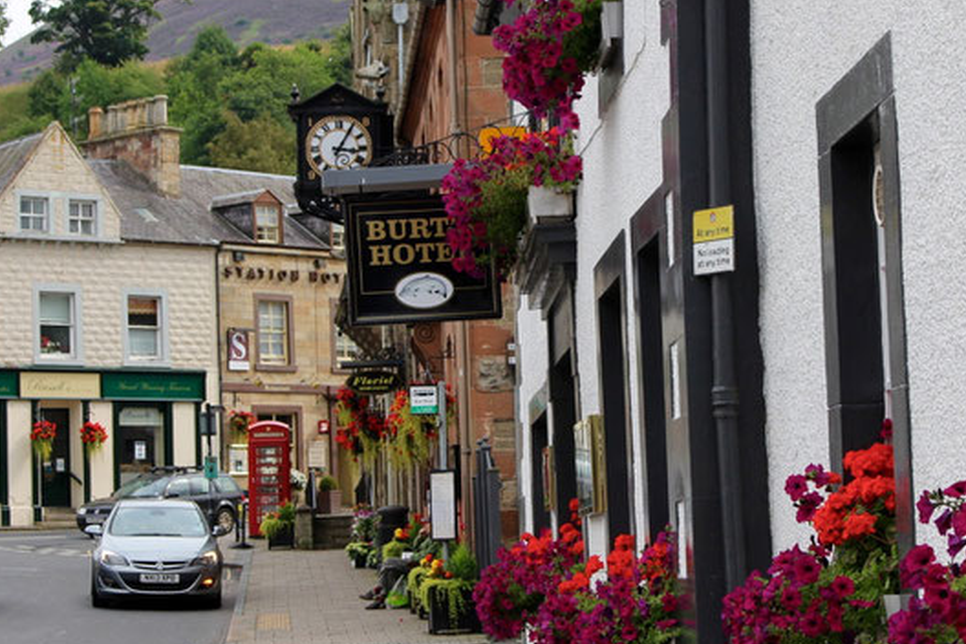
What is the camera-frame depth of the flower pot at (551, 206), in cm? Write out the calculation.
Edges: (527, 204), (575, 204)
Real size across the line of sight: about 32.2 cm
Size in the image = 575 - 527 = 48 px
Focal length: about 2070 px
Depth = focal length * real size / size in the image = 2070 * 32.2 / 48 = 1388.6 cm
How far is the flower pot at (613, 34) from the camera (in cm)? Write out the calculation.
Edges: (612, 0), (610, 68)
Real size across the line of sight: about 37.5 cm
Size in the image = sqrt((612 - 610)^2 + (68 - 0)^2) = 68 px
Depth = focal length * real size / size in the image = 2070 * 37.5 / 68 = 1141.5 cm
